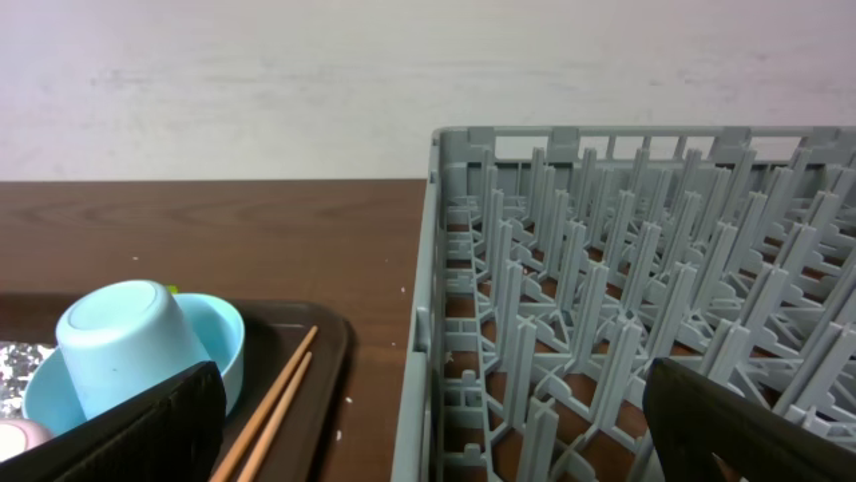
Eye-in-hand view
- The shallow light-blue dish at [51, 406] is the goal: which vertical direction on screen gets the light-blue cup there?
- down
- Horizontally in the frame, is the shallow light-blue dish at [51, 406] to the right or left of the hand?
- left
- Is the light-blue cup positioned on the left of my jaws? Write 1 for yes and 0 for no.
- 1
